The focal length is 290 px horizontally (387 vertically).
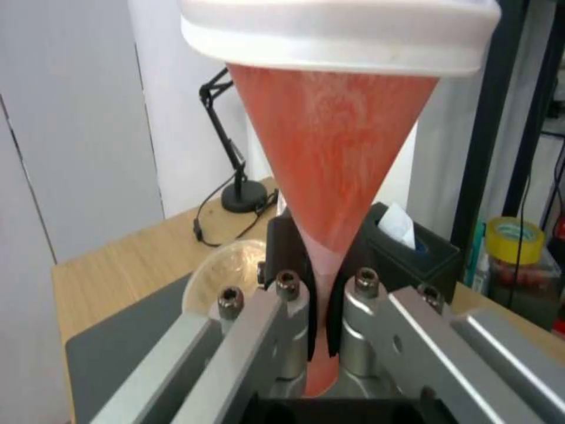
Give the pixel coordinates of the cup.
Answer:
(332, 146)

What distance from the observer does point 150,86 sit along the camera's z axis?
1.071 m

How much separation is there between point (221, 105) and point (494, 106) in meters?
0.903

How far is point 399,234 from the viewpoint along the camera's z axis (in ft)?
1.859

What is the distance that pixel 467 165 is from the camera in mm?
668

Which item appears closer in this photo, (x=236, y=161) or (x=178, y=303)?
(x=178, y=303)

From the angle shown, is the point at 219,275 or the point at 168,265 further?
the point at 168,265

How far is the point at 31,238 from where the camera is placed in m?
0.972

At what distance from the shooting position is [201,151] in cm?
121.2

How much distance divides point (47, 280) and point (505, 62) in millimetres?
1440

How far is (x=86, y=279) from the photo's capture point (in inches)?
24.99

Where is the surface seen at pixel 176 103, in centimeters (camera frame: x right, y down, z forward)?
(-41.7, -31.8, 111.6)

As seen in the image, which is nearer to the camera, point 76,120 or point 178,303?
point 178,303

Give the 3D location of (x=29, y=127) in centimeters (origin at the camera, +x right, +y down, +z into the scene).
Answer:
(-80.0, -20.2, 89.8)

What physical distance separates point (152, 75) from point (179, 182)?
0.336 metres

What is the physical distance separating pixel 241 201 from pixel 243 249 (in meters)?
0.263

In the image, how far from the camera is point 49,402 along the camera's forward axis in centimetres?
114.6

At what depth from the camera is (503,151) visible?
0.935 metres
